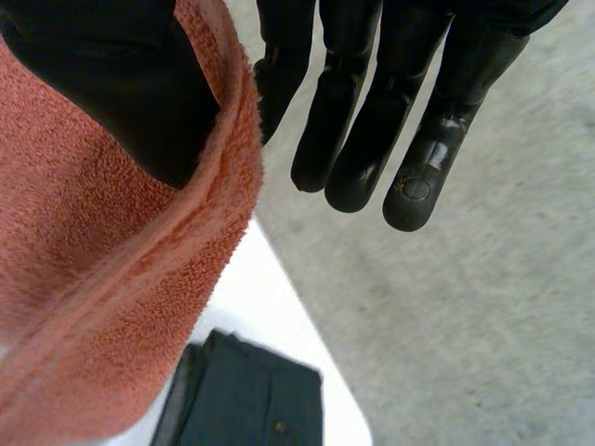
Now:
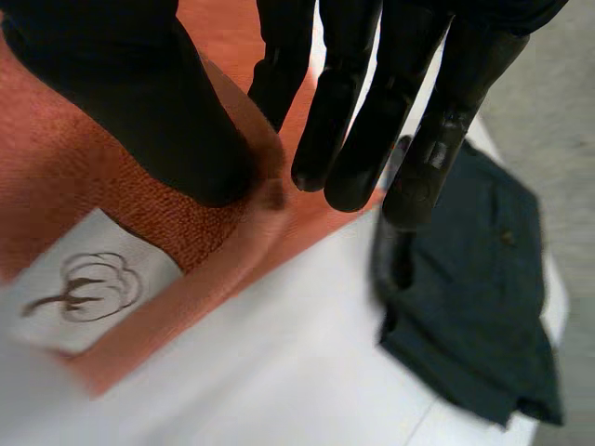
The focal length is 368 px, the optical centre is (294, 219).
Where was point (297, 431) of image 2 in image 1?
out of view
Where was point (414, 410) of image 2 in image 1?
out of view
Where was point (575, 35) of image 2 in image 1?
[345, 230]
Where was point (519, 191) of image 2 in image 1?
[297, 375]
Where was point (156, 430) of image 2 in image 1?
out of view
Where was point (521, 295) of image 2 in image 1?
out of view
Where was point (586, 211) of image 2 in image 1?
[374, 363]
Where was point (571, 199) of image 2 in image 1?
[363, 353]
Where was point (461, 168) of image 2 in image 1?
[234, 374]
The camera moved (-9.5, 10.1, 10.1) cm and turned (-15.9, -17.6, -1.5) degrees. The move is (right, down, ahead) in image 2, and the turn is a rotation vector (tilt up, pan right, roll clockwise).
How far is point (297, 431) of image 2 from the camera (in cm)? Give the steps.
Match in image 1: out of view, so can't triangulate
Depth ≈ 22.1 cm
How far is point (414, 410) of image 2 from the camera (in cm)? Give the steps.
Match in image 1: out of view, so can't triangulate
Depth ≈ 28.7 cm
